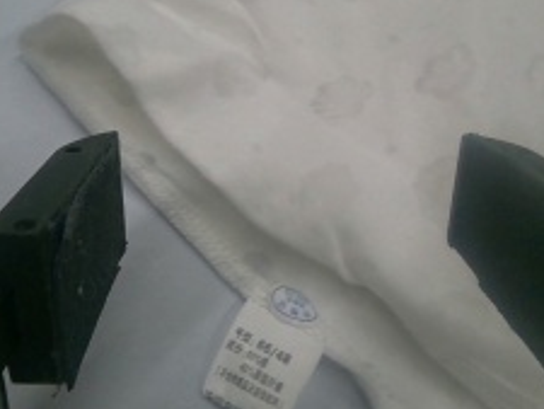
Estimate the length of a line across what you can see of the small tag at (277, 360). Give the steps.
True span ≈ 2.2 cm
Edge pixels: (227, 333), (308, 377)
Span in the image = √((308 − 227)² + (377 − 333)²) = 92 px
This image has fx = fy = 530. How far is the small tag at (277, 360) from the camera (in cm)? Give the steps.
Depth = focal length × true span ÷ span in the image = 530 × 2.2 ÷ 92 = 12.7 cm
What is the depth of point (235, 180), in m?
0.14
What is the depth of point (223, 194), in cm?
13.8
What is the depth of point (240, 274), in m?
0.13
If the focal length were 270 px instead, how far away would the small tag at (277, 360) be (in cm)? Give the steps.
Depth = focal length × true span ÷ span in the image = 270 × 2.2 ÷ 92 = 6.5 cm
